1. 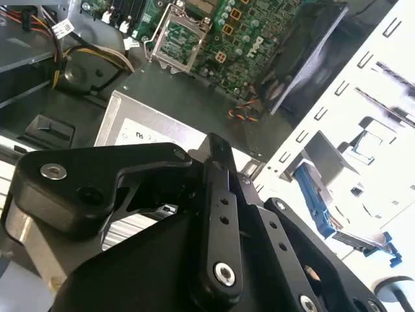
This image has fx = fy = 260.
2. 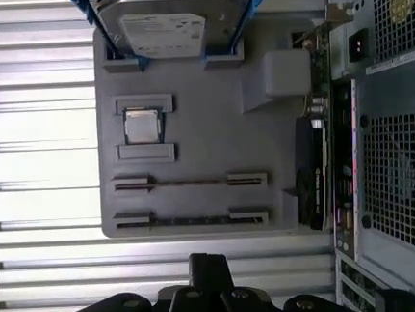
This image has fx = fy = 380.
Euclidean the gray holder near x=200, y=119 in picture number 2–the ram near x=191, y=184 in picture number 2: 0.063 meters
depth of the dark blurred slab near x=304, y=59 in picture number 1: 0.195 meters
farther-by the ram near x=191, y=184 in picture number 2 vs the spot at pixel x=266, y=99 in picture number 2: 0.113 meters
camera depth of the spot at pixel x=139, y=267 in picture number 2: 0.377 meters
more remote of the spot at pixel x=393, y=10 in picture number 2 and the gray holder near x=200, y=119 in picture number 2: the gray holder near x=200, y=119 in picture number 2
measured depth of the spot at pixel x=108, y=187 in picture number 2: 0.361 meters
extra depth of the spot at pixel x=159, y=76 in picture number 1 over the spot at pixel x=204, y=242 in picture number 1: 0.210 meters
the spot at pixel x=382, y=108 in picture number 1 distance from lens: 0.360 meters
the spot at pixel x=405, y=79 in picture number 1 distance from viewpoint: 0.338 meters
